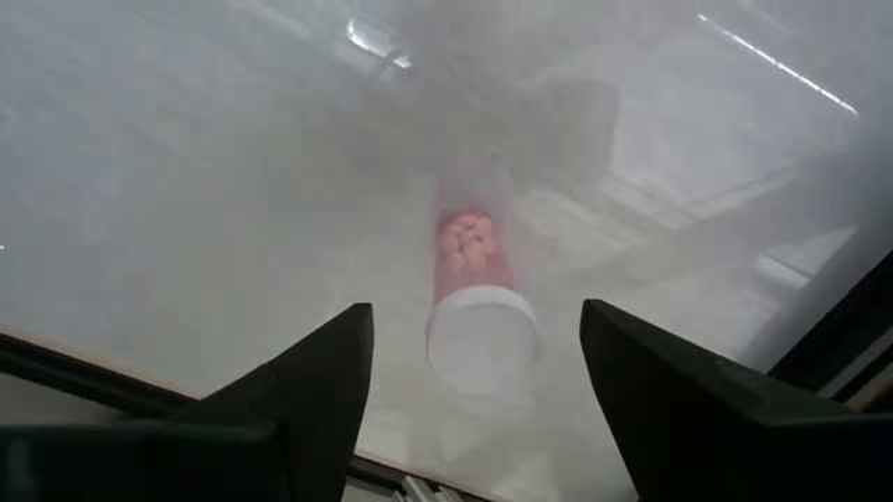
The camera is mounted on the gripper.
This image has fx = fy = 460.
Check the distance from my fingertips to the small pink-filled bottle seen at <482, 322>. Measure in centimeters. That's about 0.3 centimeters.
